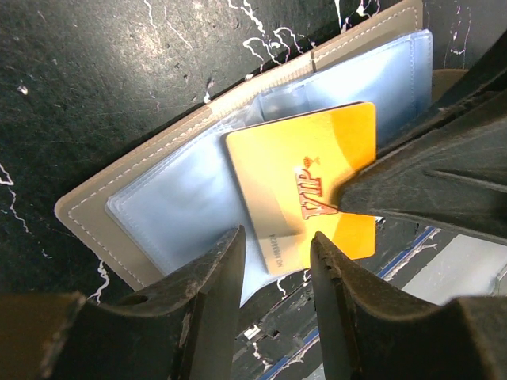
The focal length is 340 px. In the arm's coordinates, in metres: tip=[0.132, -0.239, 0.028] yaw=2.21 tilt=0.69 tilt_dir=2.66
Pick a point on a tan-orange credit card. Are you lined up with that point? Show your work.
Tan-orange credit card: pixel (291, 170)
Going straight down, the gripper lands at: (272, 231)
Offset right in the picture ~ 0.005 m
Offset up in the picture ~ 0.031 m
Picture right, in the arm's axes = (cos(yaw), sin(yaw)) = (cos(2.21), sin(2.21)) = (-0.597, 0.803)
Picture up, in the arm's axes = (-sin(yaw), cos(yaw)) = (-0.803, -0.597)
Move = offset right * picture right + offset up * picture up = 0.005 * (-0.597, 0.803) + 0.031 * (-0.803, -0.597) = (-0.028, -0.014) m
Target = tip + move = (0.132, -0.239) + (-0.028, -0.014) = (0.104, -0.253) m
Length of the move = sqrt((-0.028)**2 + (-0.014)**2) = 0.031 m
Lined up (within 0.02 m)? 0.031 >= 0.02, so no
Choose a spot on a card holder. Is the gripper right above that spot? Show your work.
Card holder: pixel (158, 207)
Going straight down, the gripper lands at: (272, 231)
Offset right in the picture ~ -0.042 m
Offset up in the picture ~ 0.025 m
Picture right, in the arm's axes = (cos(yaw), sin(yaw)) = (cos(2.21), sin(2.21)) = (-0.597, 0.803)
Picture up, in the arm's axes = (-sin(yaw), cos(yaw)) = (-0.803, -0.597)
Move = offset right * picture right + offset up * picture up = -0.042 * (-0.597, 0.803) + 0.025 * (-0.803, -0.597) = (0.005, -0.049) m
Target = tip + move = (0.132, -0.239) + (0.005, -0.049) = (0.137, -0.288) m
Length of the move = sqrt(0.005**2 + (-0.049)**2) = 0.049 m
Lined up (within 0.02 m)? 0.049 >= 0.02, so no
